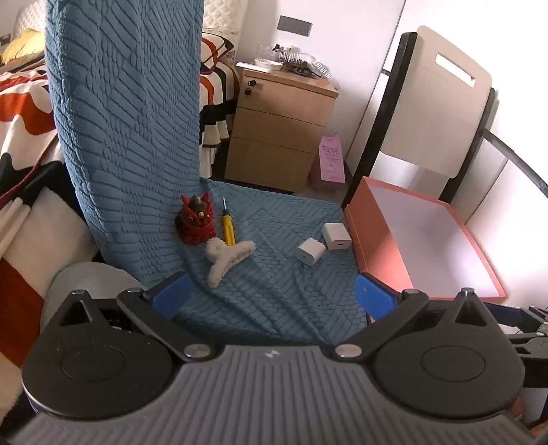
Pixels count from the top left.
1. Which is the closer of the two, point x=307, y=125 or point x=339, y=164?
The nearer one is point x=307, y=125.
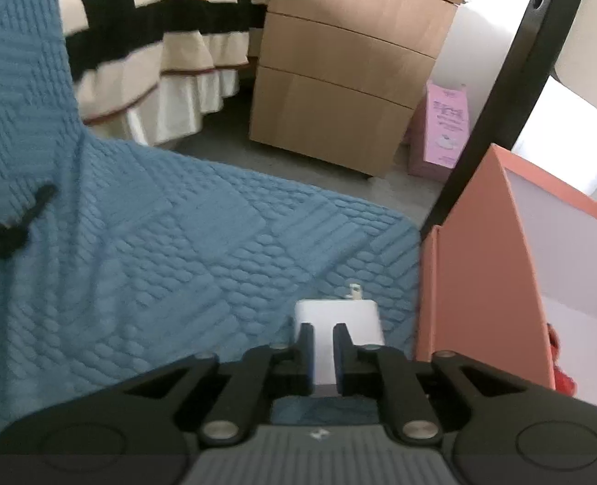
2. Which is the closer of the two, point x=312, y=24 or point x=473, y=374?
The nearer one is point x=473, y=374.
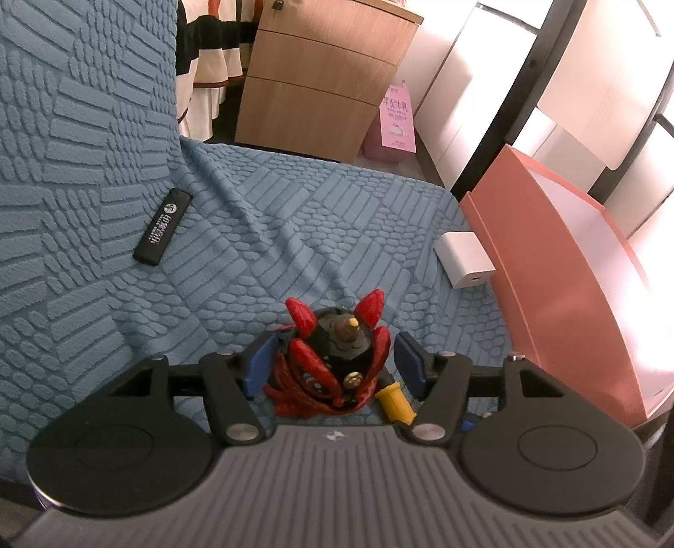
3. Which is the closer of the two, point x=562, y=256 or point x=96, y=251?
The nearer one is point x=96, y=251.
